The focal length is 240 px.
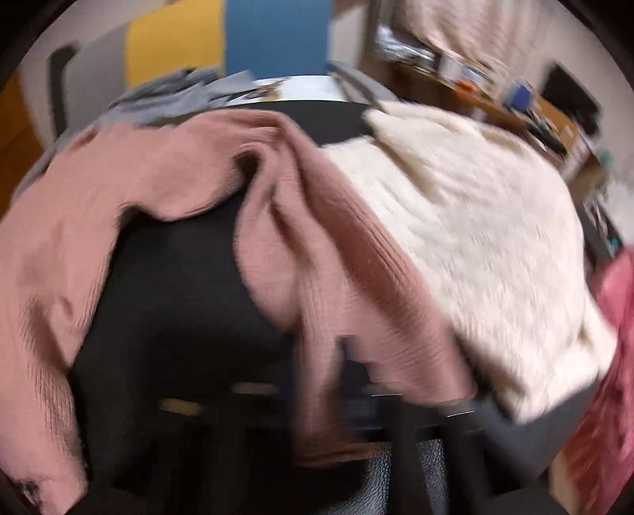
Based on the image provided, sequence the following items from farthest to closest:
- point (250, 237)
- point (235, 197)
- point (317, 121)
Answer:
point (317, 121) → point (235, 197) → point (250, 237)

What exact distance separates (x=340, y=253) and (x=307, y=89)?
25.74 inches

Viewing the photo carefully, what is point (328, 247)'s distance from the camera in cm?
13.2

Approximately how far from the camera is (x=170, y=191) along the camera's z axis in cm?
15.5

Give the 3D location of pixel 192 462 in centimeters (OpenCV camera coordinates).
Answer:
(-3.2, 4.8, 4.3)

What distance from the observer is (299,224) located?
0.454 feet

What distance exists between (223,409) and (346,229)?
0.106 m

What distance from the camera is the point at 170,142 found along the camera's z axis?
0.175m

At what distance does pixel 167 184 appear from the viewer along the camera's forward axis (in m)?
0.156

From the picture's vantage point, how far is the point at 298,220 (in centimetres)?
14.0

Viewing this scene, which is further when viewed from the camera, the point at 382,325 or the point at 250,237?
the point at 250,237

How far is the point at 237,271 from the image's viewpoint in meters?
0.143

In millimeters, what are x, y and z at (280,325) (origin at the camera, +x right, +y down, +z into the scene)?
(-18, 25, 122)

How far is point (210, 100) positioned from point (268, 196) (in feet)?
1.859

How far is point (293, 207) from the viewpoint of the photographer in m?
0.145

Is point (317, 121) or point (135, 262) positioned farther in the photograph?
point (317, 121)

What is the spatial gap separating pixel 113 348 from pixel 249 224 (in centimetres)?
12.2
